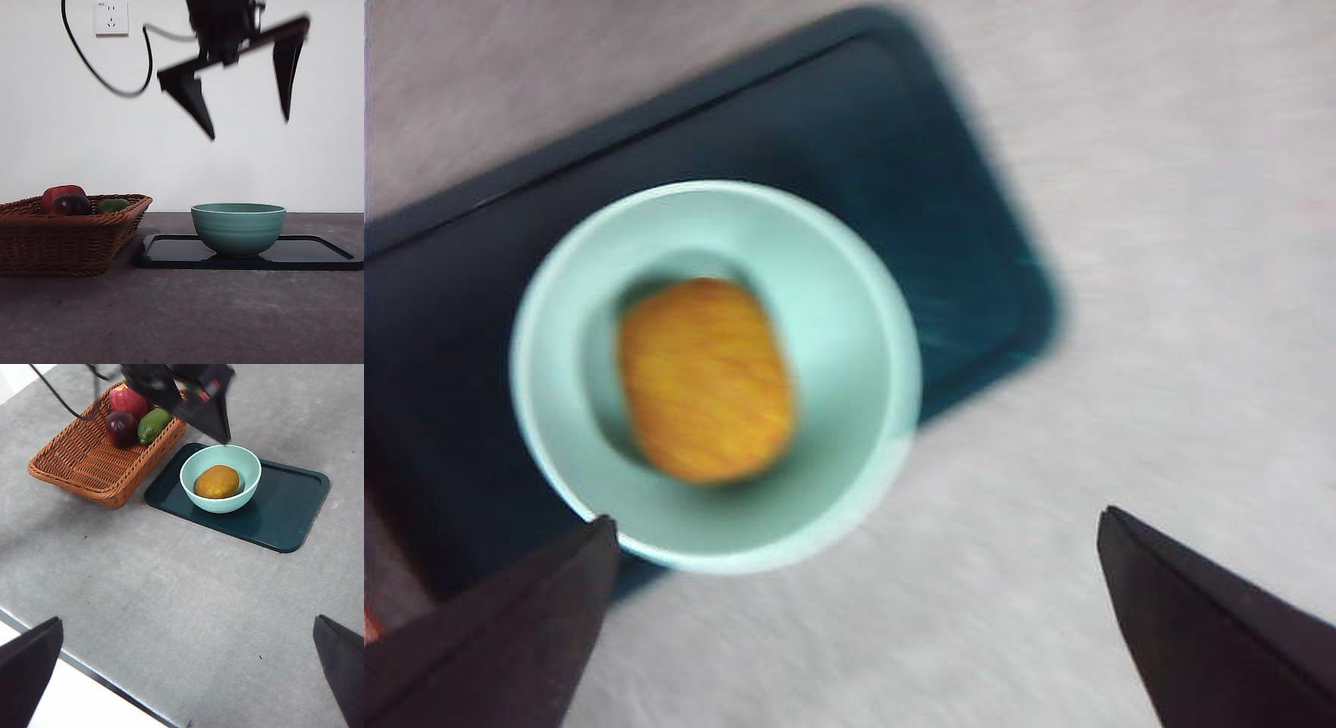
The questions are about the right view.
> Are the gripper fingertips closer than 4 inches to the dark flat plate at x=941, y=182?
No.
> Distance from the jaw tips to the orange-brown fruit at x=706, y=379 along the approach axis (inches)?
Approx. 4.1 inches.
> fingers to the teal-green bowl at x=865, y=303 how far
(Unit: inches)
4.7 inches.
> Left or right: where is the orange-brown fruit at x=706, y=379 relative to the jaws?
The orange-brown fruit at x=706, y=379? left.
